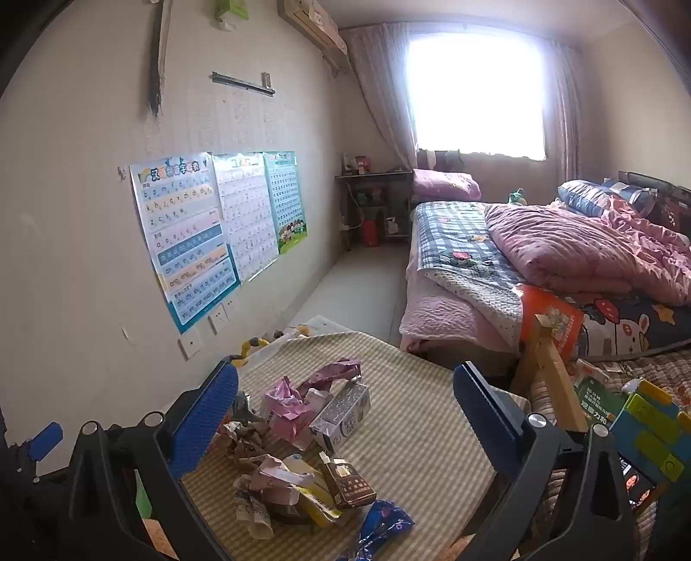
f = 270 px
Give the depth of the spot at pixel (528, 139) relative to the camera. 1.94 m
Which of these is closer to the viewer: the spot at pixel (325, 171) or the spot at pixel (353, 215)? The spot at pixel (325, 171)
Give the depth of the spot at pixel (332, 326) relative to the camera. 0.65 m
